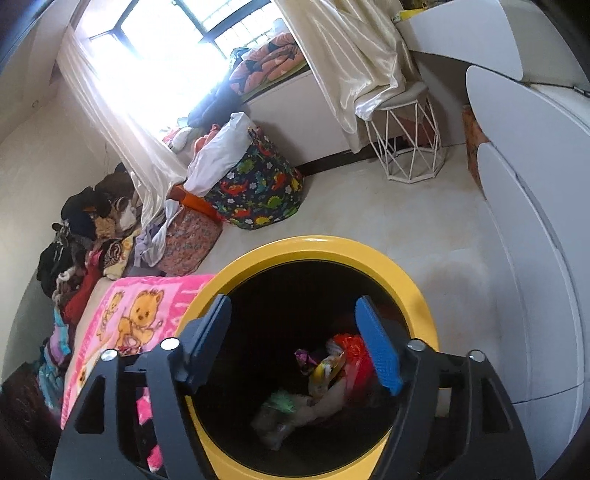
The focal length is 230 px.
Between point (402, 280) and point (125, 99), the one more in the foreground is point (402, 280).
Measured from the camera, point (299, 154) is 1.40 m away.
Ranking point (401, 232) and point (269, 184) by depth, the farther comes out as point (269, 184).
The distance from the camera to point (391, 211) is 0.93 m.
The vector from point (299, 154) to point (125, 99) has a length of 1.52 m.
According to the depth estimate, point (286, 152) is 1.41 m from the camera.
